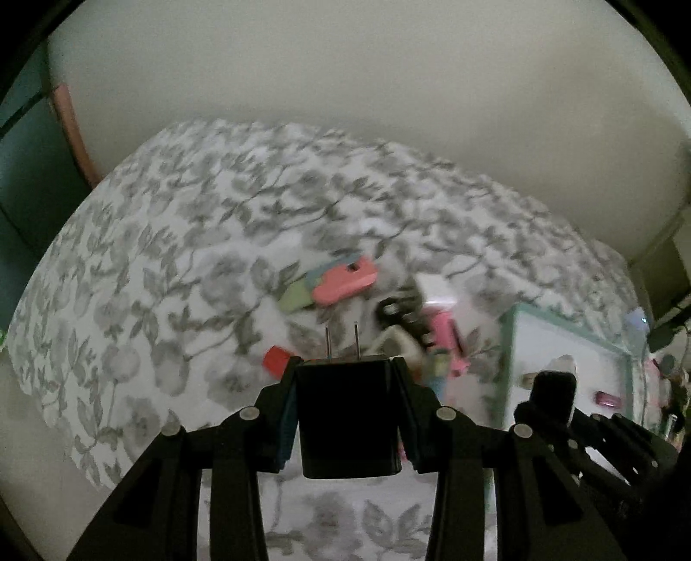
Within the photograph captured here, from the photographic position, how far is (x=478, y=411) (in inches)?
8.87

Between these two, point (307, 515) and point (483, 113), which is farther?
point (483, 113)

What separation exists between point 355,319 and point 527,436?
21.2 centimetres

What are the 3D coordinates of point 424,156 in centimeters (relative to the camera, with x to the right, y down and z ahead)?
(15.0, -26.2, 43.0)

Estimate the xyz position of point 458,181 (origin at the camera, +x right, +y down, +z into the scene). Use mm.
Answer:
(199, -200, 400)

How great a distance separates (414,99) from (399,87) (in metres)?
0.04

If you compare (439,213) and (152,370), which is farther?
(439,213)

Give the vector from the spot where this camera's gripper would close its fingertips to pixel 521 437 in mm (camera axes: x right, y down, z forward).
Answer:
(56, 9, -70)

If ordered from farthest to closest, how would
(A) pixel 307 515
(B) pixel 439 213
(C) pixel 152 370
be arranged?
(B) pixel 439 213
(C) pixel 152 370
(A) pixel 307 515

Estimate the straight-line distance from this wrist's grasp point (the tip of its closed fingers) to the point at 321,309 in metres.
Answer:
0.14

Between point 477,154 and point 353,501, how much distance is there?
1.941 ft

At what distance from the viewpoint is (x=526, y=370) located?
245mm

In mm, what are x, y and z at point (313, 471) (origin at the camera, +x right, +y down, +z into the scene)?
(-13, 72, 92)

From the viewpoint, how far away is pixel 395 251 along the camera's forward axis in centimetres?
30.4

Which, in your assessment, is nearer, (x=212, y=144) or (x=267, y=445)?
(x=267, y=445)

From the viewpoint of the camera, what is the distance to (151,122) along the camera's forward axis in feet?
1.72

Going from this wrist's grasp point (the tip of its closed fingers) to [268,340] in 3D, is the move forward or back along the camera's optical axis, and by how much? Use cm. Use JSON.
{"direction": "forward", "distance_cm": 11.7}

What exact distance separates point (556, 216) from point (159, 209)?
0.73 meters

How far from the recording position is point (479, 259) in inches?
12.31

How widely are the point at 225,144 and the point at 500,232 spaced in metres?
0.52

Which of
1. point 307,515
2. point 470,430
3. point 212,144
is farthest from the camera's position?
point 212,144

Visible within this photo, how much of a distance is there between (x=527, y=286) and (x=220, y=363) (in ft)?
1.24

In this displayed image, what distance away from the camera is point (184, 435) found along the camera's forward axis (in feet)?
0.22

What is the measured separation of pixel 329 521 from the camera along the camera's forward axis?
0.17m

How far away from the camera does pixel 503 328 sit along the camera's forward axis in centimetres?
27.0

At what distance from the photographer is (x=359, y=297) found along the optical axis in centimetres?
27.7

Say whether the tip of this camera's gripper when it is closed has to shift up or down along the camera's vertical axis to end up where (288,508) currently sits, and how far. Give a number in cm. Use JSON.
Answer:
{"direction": "down", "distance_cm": 14.8}
